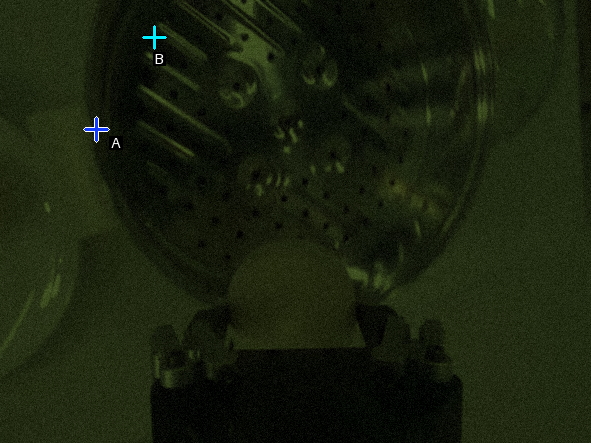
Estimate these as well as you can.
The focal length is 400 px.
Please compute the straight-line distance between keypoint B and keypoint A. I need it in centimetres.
10.8 cm
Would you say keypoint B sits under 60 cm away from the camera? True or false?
True
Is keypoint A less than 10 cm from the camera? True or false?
False
